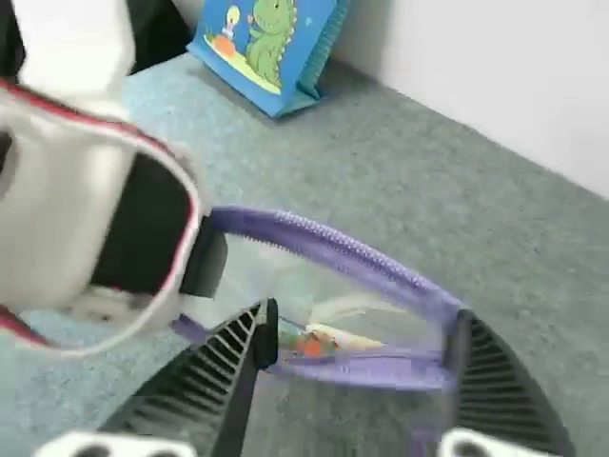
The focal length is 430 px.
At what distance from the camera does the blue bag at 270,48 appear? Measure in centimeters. 49.4 cm
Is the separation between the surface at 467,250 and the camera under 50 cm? yes
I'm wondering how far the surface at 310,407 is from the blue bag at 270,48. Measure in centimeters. 39.0 cm
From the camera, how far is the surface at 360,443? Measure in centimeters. 27.2 cm
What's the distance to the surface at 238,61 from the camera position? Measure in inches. 20.3 in
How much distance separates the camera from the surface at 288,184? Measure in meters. 0.400 m
